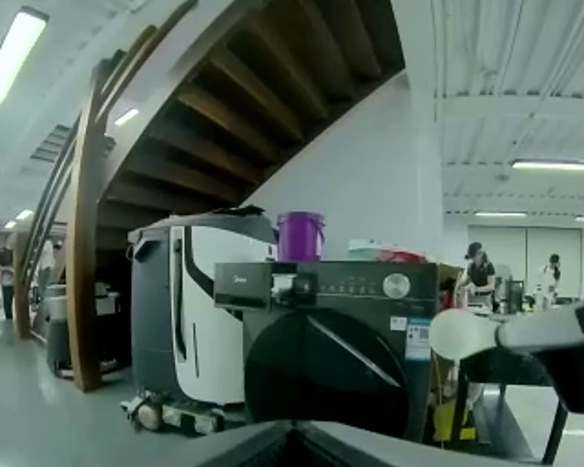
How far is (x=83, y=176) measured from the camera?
1.569m

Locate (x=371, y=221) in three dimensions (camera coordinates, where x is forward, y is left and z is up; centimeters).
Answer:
(220.4, -63.9, 10.5)

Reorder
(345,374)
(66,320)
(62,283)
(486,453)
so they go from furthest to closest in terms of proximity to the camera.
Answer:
(62,283), (66,320), (486,453), (345,374)

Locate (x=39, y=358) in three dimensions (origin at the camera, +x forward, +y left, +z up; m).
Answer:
(1.836, 2.376, -1.058)

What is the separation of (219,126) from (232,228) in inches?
39.29

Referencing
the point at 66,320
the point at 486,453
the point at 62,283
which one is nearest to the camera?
the point at 486,453

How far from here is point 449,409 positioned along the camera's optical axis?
1.110 meters

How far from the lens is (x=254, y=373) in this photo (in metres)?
0.773

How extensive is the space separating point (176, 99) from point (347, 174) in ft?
4.638

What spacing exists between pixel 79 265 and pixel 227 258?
1.151m

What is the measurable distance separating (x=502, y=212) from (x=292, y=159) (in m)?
3.917

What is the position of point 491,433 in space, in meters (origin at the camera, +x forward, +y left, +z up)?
(0.930, -0.980, -0.912)

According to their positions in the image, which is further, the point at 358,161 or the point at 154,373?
the point at 358,161

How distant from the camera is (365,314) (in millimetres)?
679

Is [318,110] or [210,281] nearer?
[210,281]

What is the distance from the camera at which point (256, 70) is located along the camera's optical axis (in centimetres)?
170.7

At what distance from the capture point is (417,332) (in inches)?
24.38

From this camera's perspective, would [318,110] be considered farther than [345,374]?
Yes

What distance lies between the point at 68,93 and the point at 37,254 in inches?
60.77

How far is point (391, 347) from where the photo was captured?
24.84 inches

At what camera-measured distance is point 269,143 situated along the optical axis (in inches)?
91.12

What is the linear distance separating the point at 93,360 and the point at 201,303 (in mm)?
1160

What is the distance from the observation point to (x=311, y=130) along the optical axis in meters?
2.388
